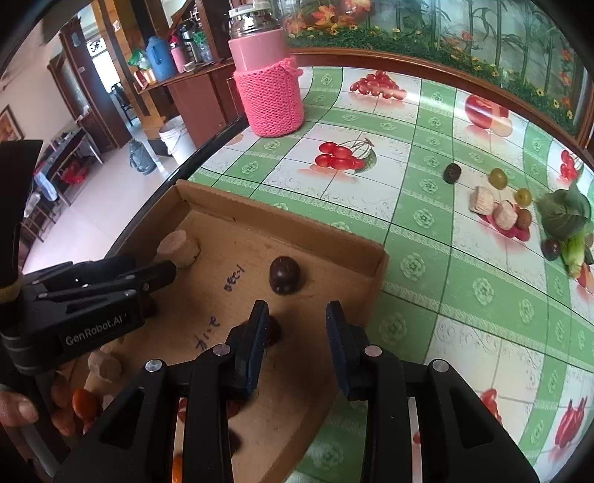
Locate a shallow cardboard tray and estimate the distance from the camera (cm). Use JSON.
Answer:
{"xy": [334, 238], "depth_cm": 14.2}

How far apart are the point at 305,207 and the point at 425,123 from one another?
0.240 meters

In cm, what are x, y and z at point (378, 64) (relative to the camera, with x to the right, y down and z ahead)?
(15.0, -33.1, 29.1)

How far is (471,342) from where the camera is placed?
11.8cm

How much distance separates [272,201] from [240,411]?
0.585ft

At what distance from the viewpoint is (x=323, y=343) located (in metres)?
0.138

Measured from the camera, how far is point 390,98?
282 mm

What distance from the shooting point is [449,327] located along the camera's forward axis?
12.8cm

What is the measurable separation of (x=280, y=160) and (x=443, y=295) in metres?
0.214

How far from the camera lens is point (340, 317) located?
0.331 ft

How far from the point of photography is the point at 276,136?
27.6 centimetres

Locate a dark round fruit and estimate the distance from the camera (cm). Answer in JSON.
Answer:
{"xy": [284, 276], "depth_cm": 14.6}

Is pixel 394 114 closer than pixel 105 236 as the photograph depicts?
Yes

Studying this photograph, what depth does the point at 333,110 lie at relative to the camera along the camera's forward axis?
0.304m

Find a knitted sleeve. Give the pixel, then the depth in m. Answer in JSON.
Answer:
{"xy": [269, 97], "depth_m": 0.224}

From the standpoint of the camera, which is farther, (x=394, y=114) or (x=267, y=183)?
(x=394, y=114)

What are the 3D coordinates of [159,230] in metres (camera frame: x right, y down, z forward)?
(-0.135, -0.017, 0.198)

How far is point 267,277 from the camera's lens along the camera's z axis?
167 mm

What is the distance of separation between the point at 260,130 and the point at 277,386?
283 millimetres

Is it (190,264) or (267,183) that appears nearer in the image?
(190,264)

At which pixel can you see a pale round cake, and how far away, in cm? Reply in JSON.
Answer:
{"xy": [178, 243], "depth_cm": 17.1}
